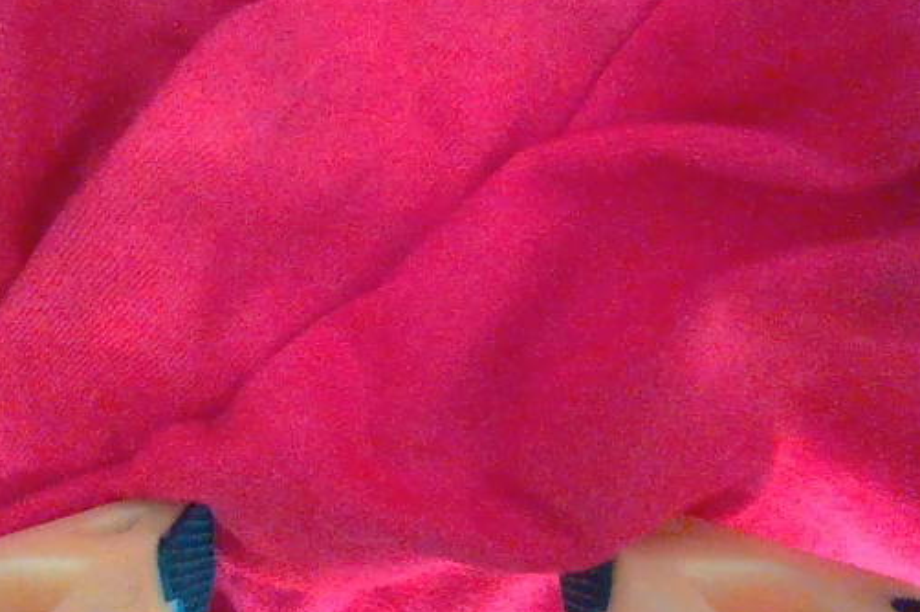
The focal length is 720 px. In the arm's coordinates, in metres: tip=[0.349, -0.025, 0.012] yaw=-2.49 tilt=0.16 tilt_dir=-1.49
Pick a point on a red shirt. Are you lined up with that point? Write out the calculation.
Red shirt: pixel (411, 237)
Where the gripper would land: (386, 523)
Gap right in the picture ≈ 0.003 m
Gap up in the picture ≈ 0.038 m
Picture right, in the arm's axes = (cos(yaw), sin(yaw)) = (cos(-2.49), sin(-2.49)) = (-0.795, -0.606)
Picture up, in the arm's axes = (-sin(yaw), cos(yaw)) = (0.606, -0.795)
Move = gap right × picture right + gap up × picture up = 0.003 × (-0.795, -0.606) + 0.038 × (0.606, -0.795) = (0.021, -0.032) m
Goal = tip + move = (0.349, -0.025) + (0.021, -0.032) = (0.370, -0.057) m
Length of the move = √(0.021² + (-0.032)²) = 0.038 m
Lined up (within 0.02 m)? 0.038 ≥ 0.02, so no
